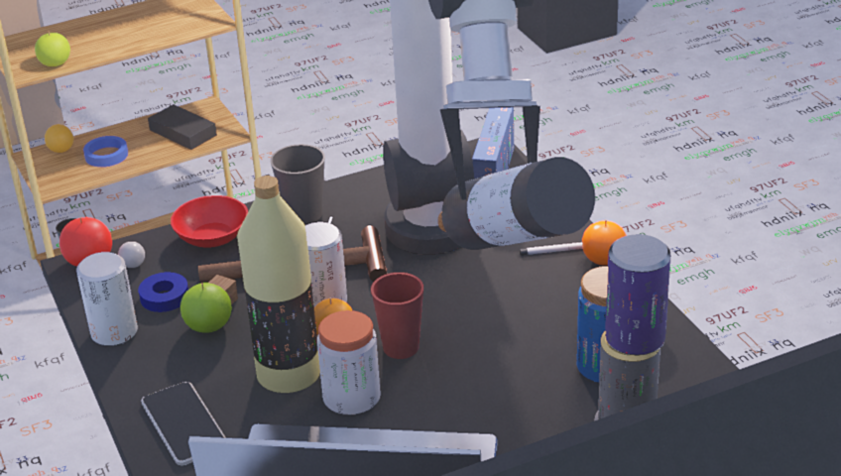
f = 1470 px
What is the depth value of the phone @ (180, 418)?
194 centimetres
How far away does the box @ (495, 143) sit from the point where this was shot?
232 centimetres
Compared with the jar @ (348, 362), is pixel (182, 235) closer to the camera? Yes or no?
no
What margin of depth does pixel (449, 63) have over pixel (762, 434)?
65 centimetres
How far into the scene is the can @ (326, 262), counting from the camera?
207 centimetres
